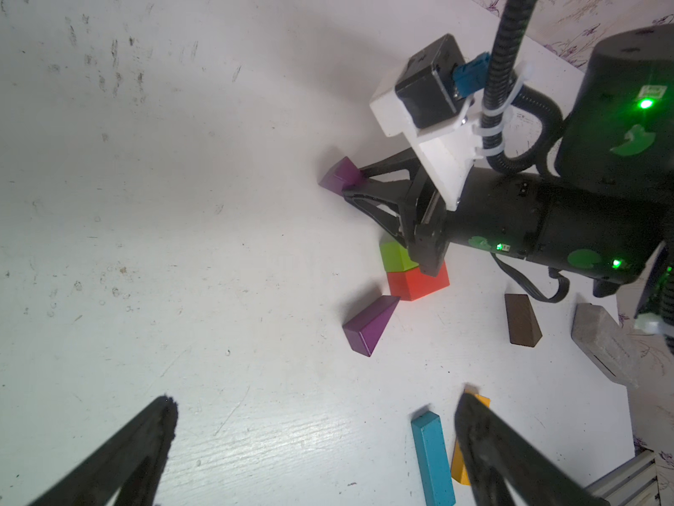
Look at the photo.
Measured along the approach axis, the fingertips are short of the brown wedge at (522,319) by 23 centimeters.
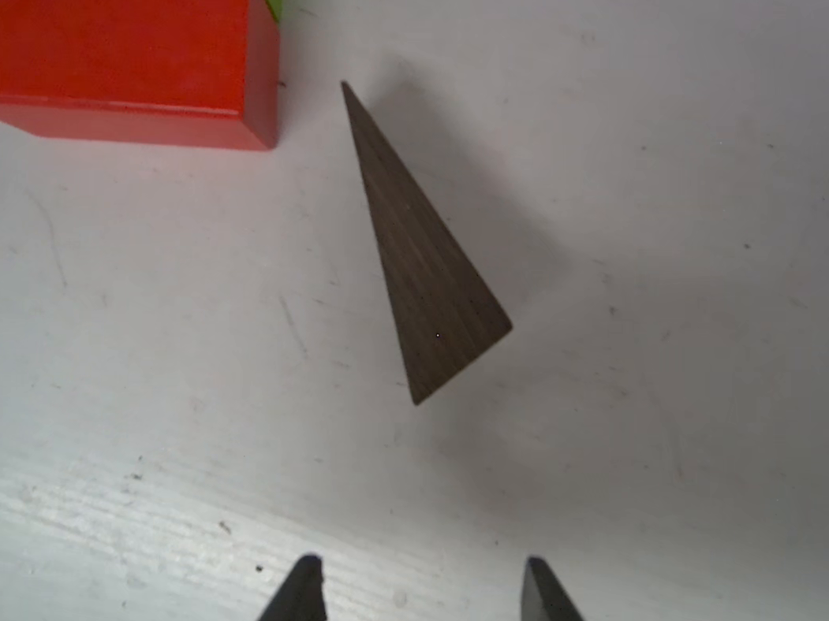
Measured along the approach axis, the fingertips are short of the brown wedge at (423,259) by 5 centimeters.
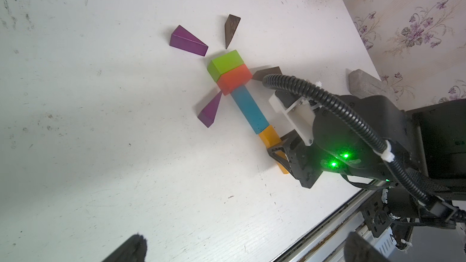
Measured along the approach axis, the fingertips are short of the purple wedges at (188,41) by 31 centimeters.
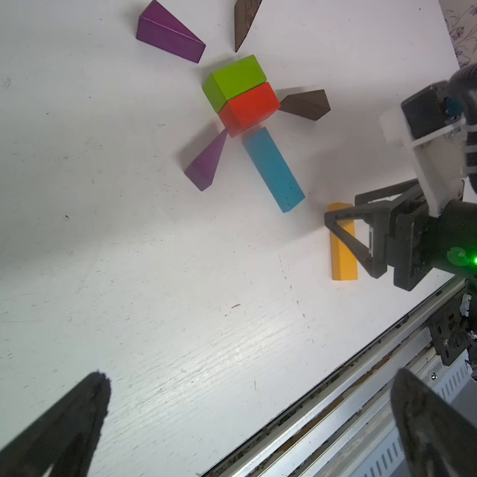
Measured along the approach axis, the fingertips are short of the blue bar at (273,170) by 25 centimeters.
